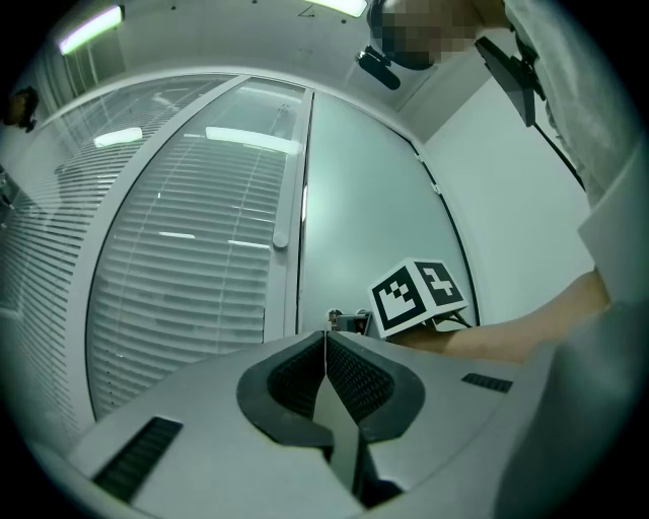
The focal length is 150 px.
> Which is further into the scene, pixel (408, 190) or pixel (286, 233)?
Pixel (408, 190)
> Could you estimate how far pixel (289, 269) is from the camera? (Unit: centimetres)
Around 28.5 centimeters
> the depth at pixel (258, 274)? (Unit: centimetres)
Around 26.5 centimeters
